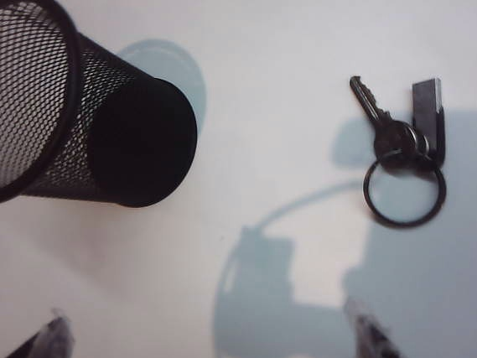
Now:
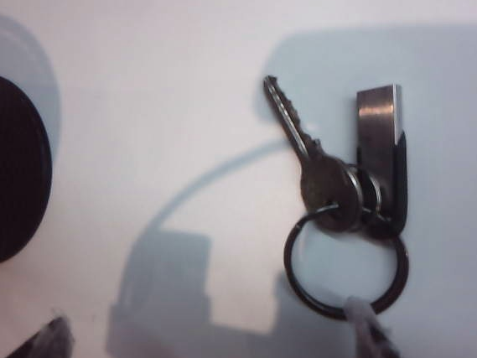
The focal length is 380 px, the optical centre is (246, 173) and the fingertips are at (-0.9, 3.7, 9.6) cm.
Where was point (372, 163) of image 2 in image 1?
[423, 126]
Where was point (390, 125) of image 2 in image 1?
[433, 103]
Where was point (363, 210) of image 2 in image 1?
[417, 153]
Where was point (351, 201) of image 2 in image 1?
[410, 147]
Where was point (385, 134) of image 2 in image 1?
[430, 107]
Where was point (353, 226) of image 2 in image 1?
[410, 163]
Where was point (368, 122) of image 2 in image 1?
[419, 102]
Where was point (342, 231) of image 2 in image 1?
[403, 167]
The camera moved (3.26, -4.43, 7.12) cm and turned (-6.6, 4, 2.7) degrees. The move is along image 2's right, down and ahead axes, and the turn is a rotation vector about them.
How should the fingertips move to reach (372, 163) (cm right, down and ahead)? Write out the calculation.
Same point in image 1: (423, 126)
Lens distortion: small
Corrected for the turn = (423, 126) rotated by (6.6, -4, -2.7) degrees = (392, 75)
Parallax in y = 75 - 163 = -88 px
Pixels from centre = 75 - 173 = -98 px
Depth = (focal length * move down - pixels from centre * move ahead) / parallax = (380 * (-4.43) - (-98) * 7.12) / (-88) = (-1683.4 - (-697.76)) / (-88) = -985.64 / (-88) = 11.2 cm
Right of the camera = (x - centre x) * depth / focal length = (372 - 246) * 11.2 / 380 = 3.7 cm
Down from the camera = (y - centre y) * depth / focal length = (163 - 173) * 11.2 / 380 = -0.3 cm
From the fingertips = (right, down, depth) - fingertips = (3.7, -0.3, 11.2) - (-0.9, 3.7, 9.6) = (4.6, -4.0, 1.6) cm
Is that point where the fingertips would close? no
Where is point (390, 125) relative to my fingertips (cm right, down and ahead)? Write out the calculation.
Same point in image 1: (433, 103)
Lens distortion: small
Corrected for the turn = (433, 103) rotated by (6.6, -4, -2.7) degrees = (401, 51)
Parallax in y = 51 - 125 = -74 px
Pixels from centre = 51 - 173 = -122 px
Depth = (focal length * move down - pixels from centre * move ahead) / parallax = (380 * (-4.43) - (-122) * 7.12) / (-74) = (-1683.4 - (-868.64)) / (-74) = -814.76 / (-74) = 11.0 cm
Right of the camera = (x - centre x) * depth / focal length = (390 - 246) * 11.0 / 380 = 4.2 cm
Down from the camera = (y - centre y) * depth / focal length = (125 - 173) * 11.0 / 380 = -1.4 cm
From the fingertips = (right, down, depth) - fingertips = (4.2, -1.4, 11.0) - (-0.9, 3.7, 9.6) = (5.1, -5.1, 1.4) cm
Is that point where the fingertips would close? no
